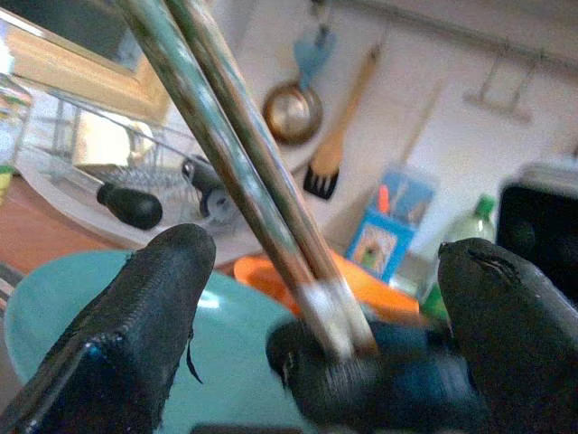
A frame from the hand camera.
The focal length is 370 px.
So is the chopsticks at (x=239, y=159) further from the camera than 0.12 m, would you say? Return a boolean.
false
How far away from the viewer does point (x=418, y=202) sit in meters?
0.698
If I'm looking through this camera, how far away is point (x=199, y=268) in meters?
0.089
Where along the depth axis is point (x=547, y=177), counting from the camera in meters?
0.127
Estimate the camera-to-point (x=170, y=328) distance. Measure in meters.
0.073
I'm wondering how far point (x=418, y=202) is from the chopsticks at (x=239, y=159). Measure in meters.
0.669
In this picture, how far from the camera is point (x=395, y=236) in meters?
0.677
